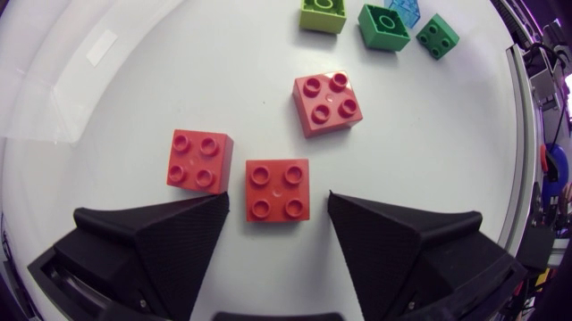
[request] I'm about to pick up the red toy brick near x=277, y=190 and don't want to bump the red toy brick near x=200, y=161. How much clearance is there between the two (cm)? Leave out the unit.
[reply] 1.1
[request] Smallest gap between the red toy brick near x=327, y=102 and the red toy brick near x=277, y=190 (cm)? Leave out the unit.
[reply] 1.3
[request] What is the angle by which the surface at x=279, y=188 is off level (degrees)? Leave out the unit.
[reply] 3
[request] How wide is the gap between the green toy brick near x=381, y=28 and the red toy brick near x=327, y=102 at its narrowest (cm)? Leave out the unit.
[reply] 4.2
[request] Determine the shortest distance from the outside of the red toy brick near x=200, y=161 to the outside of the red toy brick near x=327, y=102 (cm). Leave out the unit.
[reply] 3.9
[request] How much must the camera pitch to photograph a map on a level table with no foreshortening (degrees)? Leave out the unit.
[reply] 6
